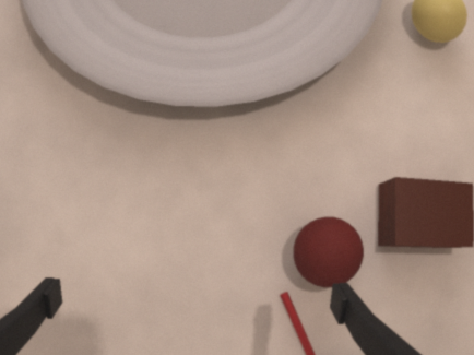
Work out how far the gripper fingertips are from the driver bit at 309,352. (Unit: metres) 0.121 meters.
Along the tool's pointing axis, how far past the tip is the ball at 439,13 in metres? 0.117 meters.
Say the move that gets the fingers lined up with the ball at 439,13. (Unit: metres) 0.153 meters to the right, then 0.132 meters up.
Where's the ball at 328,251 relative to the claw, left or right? Right.
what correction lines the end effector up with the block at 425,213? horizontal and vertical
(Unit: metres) 0.130 meters to the right, then 0.009 meters up.
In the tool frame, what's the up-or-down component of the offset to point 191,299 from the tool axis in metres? 0.044 meters down.
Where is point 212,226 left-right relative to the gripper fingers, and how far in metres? 0.007 meters to the right.
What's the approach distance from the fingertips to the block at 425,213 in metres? 0.079 meters.
